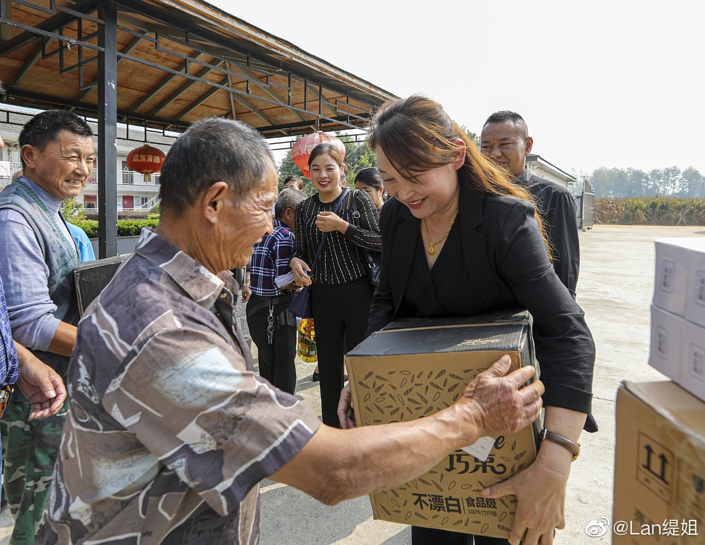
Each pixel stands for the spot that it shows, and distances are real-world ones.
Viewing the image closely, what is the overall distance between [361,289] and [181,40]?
324cm

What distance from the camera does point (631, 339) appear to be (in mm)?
5520

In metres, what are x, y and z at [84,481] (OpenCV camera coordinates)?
(-0.52, 0.41, 0.92)

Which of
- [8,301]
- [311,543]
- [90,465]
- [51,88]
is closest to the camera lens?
[90,465]

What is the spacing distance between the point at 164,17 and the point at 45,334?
3.40 m

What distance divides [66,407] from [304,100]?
5332 mm

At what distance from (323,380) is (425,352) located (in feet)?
6.49

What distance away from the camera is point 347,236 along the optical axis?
115 inches

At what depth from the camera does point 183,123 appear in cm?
710

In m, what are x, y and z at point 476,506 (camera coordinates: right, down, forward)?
(0.33, 0.62, 1.24)

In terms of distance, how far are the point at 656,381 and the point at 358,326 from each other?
2132 millimetres

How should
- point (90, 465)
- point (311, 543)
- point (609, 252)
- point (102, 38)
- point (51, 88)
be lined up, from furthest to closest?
point (609, 252)
point (51, 88)
point (102, 38)
point (311, 543)
point (90, 465)

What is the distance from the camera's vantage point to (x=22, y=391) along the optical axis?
1.78 meters

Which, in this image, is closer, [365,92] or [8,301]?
[8,301]

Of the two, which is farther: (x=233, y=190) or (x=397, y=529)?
(x=397, y=529)

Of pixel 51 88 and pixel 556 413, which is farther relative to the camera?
pixel 51 88

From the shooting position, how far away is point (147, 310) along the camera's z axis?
85 centimetres

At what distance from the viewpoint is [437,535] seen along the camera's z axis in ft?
5.03

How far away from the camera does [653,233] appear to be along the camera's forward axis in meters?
26.2

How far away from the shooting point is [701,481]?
0.66 m

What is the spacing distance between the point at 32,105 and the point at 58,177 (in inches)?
209

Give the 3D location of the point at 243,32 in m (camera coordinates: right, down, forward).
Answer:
(-0.95, -2.11, 4.12)

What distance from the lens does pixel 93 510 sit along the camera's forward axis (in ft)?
3.04
